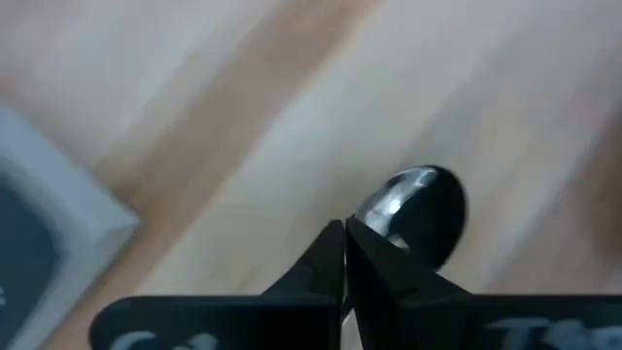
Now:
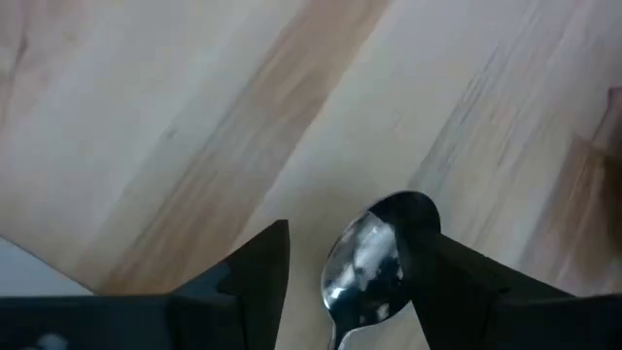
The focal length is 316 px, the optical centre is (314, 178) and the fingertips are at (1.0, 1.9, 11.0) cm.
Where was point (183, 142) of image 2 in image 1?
[206, 61]
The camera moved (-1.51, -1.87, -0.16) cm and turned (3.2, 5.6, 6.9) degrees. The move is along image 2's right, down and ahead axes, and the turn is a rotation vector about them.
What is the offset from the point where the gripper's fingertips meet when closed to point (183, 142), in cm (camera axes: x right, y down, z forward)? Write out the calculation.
In image 1: (206, 61)
Lens distortion: small
Corrected for the turn = (206, 61) rotated by (-3.2, -5.6, -6.9) degrees = (160, 92)
Parallax in y = 92 − 142 = -50 px
Pixels from centre = 92 − 178 = -86 px
Depth = (focal length × move down − pixels from centre × move ahead) ÷ parallax = (316 × (-1.87) − (-86) × (-0.16)) ÷ (-50) = (-590.92 − 13.76) ÷ (-50) = -604.68 ÷ (-50) = 12.1 cm
Right of the camera = (x − centre x) × depth ÷ focal length = (183 − 314) × 12.1 ÷ 316 = -5.0 cm
Down from the camera = (y − centre y) × depth ÷ focal length = (142 − 178) × 12.1 ÷ 316 = -1.4 cm
From the fingertips = (right, down, depth) − fingertips = (-5.0, -1.4, 12.1) − (1.0, 1.9, 11.0) = (-6.0, -3.3, 1.1) cm
Between the fingers? no
